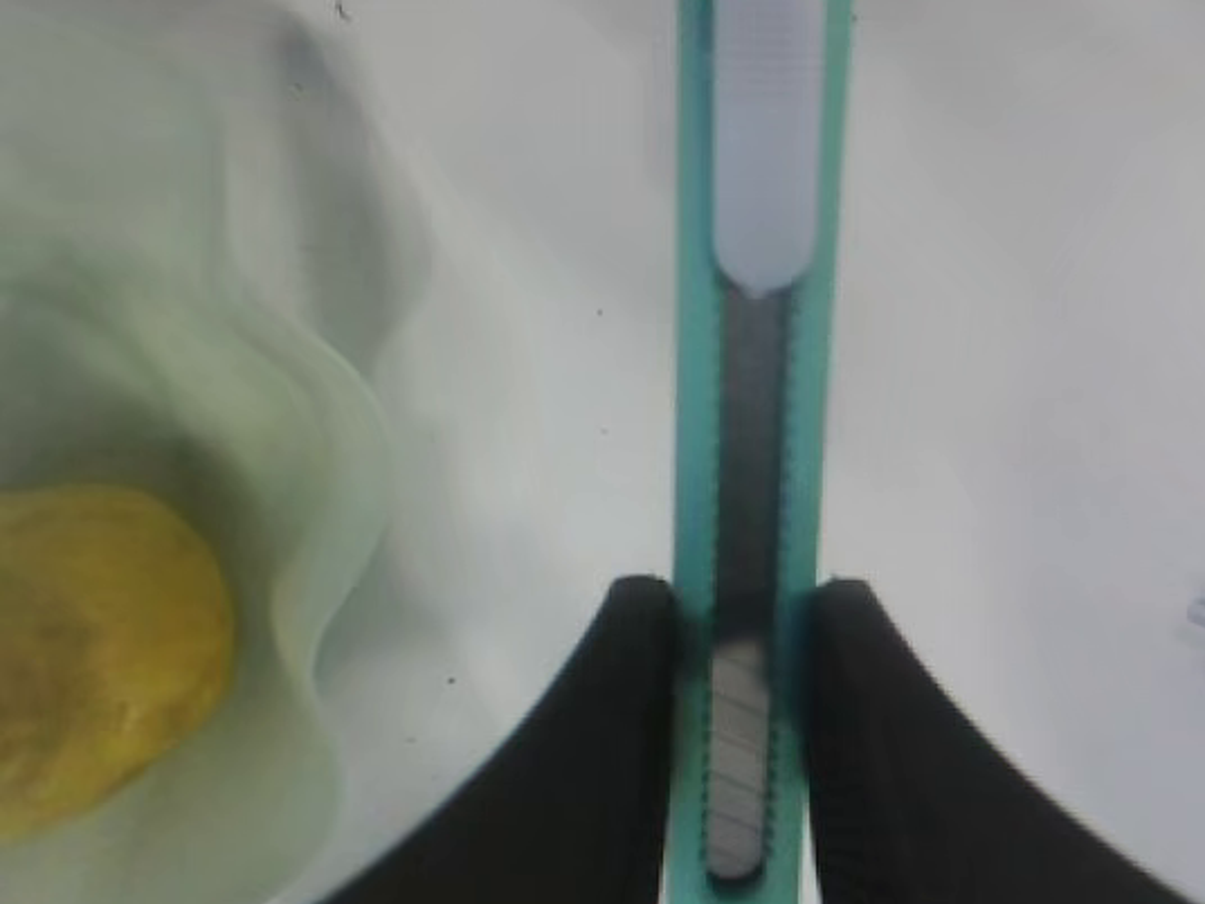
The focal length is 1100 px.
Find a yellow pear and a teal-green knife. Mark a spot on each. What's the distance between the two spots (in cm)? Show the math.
Yellow pear: at (91, 646), depth ≈ 20.4 cm
Teal-green knife: at (767, 205), depth ≈ 9.5 cm
Gap in the image plane ≈ 13.6 cm
Depth gap = 20.4 - 9.5 = 10.9 cm
Distance = sqrt(gap in the image plane^2 + depth gap^2) = sqrt(13.6^2 + 10.9^2) = 17.4 cm
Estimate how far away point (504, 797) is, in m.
0.078
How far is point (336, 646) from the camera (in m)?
0.261
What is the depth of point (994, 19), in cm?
24.0
